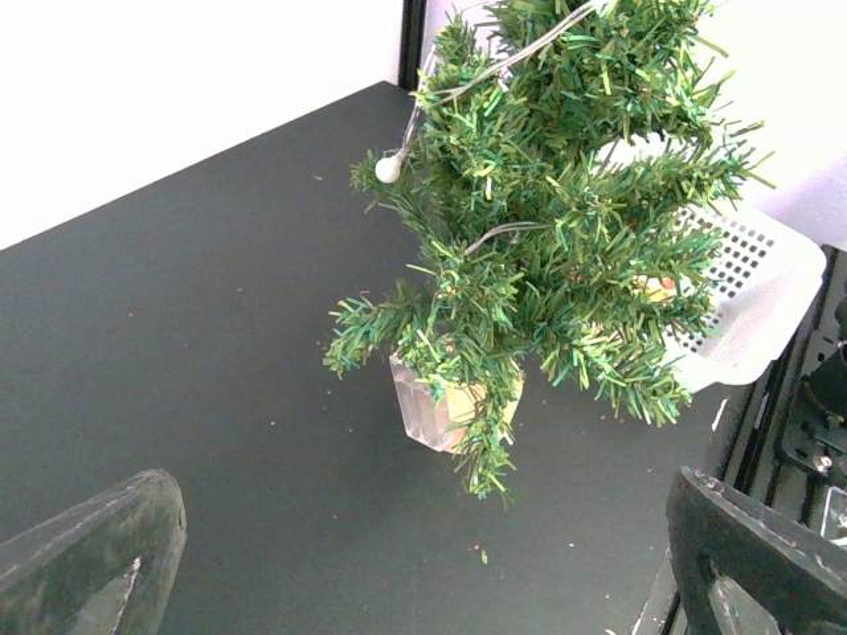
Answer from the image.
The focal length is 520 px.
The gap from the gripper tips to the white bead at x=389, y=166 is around 26.4 cm.
